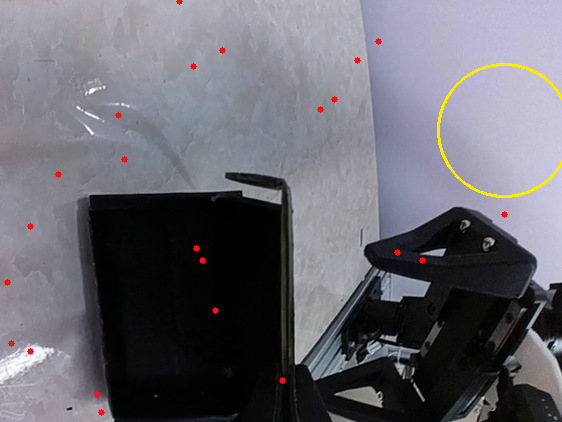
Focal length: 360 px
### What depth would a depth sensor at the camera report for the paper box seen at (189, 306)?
approximately 18.7 cm

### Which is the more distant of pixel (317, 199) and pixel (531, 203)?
pixel (531, 203)

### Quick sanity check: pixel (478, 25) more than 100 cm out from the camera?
no

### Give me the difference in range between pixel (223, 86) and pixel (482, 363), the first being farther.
approximately 10.5 cm

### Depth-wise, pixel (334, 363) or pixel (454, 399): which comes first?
pixel (454, 399)

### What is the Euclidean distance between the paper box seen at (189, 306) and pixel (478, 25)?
approximately 69.8 cm

